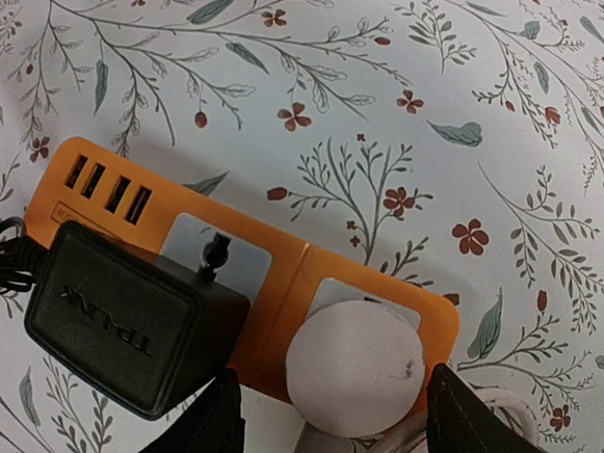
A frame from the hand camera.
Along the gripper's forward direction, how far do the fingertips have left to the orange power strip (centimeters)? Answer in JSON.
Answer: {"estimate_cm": 3.8}
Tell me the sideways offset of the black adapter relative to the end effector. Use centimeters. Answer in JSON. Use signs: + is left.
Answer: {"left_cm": 3.3}
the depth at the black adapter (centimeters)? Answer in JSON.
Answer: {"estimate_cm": 5.3}
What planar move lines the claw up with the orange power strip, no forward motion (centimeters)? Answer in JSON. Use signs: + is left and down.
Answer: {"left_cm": 8.6, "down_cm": -4.7}
